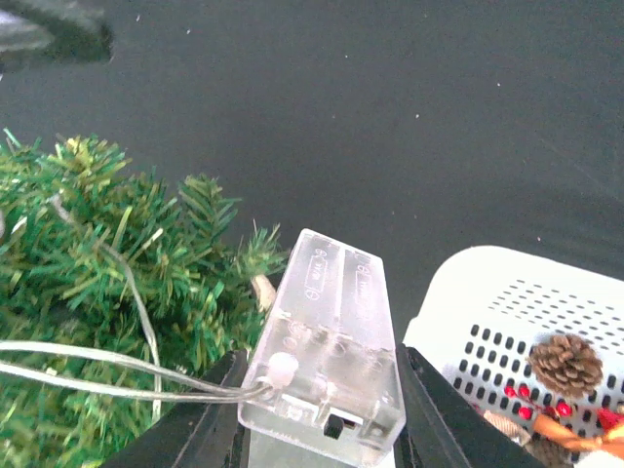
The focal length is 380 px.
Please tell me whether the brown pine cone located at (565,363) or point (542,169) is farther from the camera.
Point (542,169).
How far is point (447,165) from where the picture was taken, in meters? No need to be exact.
0.37 meters.
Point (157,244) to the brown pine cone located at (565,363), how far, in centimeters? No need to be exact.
29 centimeters.
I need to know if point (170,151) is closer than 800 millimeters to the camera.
Yes.
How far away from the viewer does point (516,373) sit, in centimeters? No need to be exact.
31 centimeters.
